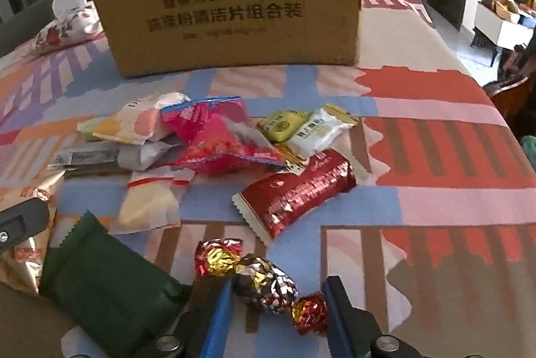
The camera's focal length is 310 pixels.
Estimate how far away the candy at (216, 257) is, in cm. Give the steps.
Actual size ≈ 2.0 cm
Edge pixels: (194, 257), (241, 257)
Size in the image = 241 − 194 = 47 px
Distance = focal length × actual size / size in the image = 310 × 2.0 / 47 = 13.2 cm
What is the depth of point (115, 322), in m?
0.113
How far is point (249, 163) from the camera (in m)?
0.161
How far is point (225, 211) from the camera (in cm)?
15.7
